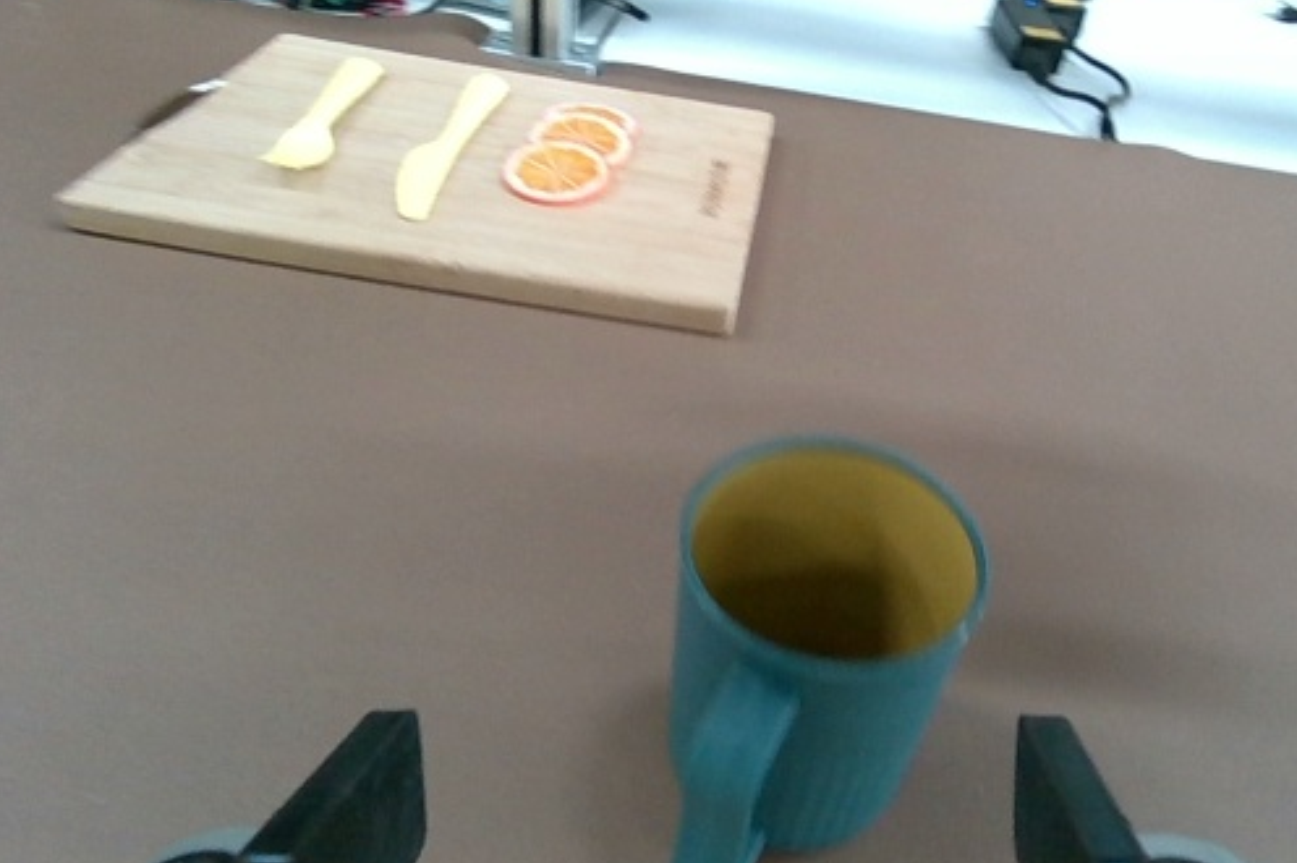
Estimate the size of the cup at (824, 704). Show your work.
Actual span ≈ 11.8 cm
Opposite edges: (816, 849), (841, 439)
Span in pixels = √((841 − 816)² + (849 − 439)²) = 411 px
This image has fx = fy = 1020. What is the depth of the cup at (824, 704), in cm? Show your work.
Distance from the camera = focal length × actual span ÷ span in pixels = 1020 × 11.8 ÷ 411 = 29.3 cm
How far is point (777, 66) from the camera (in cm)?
79.5
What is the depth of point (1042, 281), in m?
0.58
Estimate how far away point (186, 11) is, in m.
0.71
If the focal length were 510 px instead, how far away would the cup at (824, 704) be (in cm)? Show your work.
Distance from the camera = focal length × actual span ÷ span in pixels = 510 × 11.8 ÷ 411 = 14.6 cm
